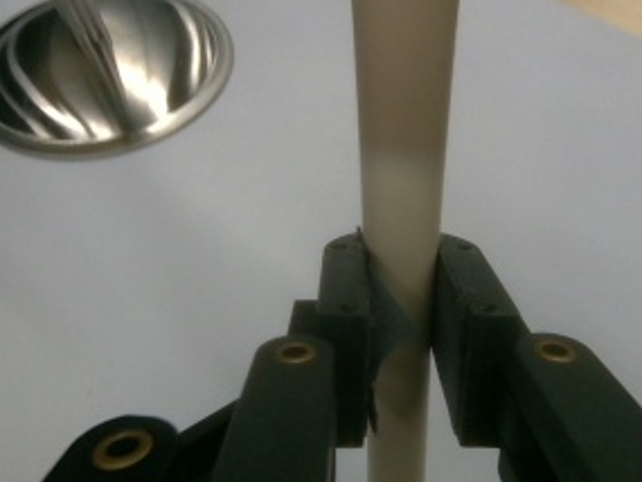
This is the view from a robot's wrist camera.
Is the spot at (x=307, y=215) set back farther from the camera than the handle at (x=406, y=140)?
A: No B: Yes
B
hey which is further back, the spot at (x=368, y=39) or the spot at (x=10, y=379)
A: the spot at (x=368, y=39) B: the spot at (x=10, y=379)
B
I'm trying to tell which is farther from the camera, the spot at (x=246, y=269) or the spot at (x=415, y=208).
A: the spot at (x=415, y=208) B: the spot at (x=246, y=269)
B
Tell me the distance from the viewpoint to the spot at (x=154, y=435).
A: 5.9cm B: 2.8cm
A
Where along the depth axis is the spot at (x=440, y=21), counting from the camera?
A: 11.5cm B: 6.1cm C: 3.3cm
B
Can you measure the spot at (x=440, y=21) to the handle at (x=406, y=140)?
1.6cm
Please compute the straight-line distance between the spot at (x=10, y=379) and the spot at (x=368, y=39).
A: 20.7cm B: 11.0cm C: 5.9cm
A
